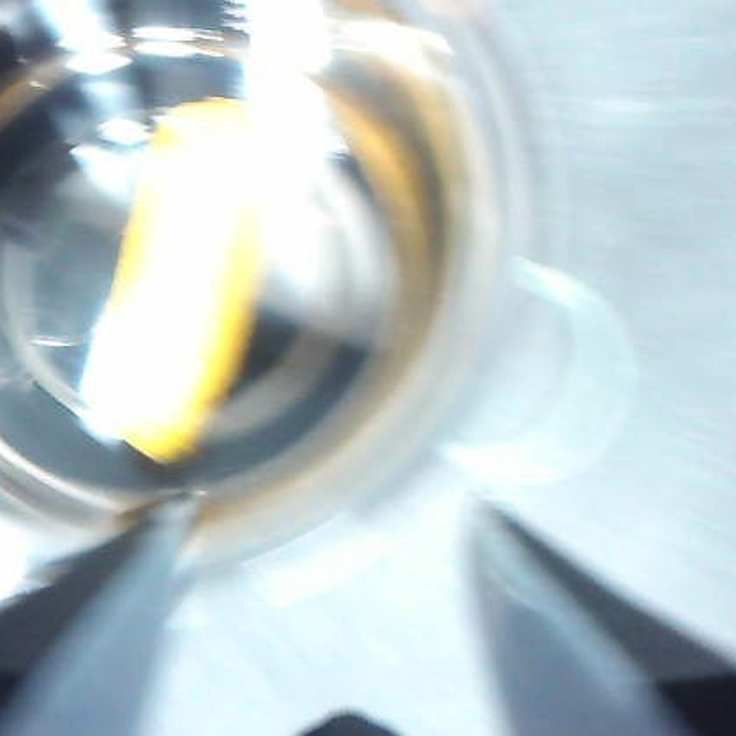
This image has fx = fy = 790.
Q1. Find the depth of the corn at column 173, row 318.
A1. 30.2 centimeters

